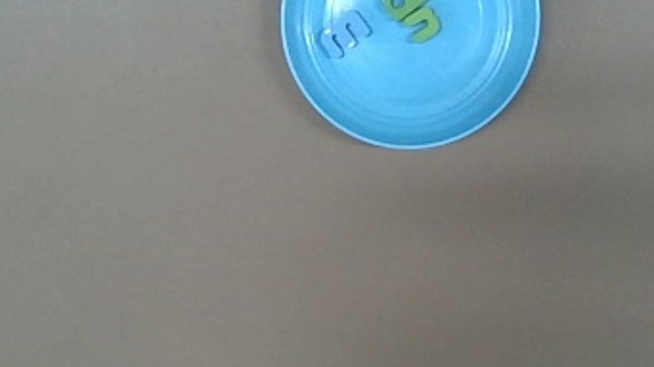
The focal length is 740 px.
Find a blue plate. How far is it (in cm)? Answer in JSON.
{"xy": [410, 6], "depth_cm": 58.5}
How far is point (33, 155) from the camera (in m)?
0.615
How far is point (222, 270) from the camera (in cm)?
63.2
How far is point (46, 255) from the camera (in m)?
0.629
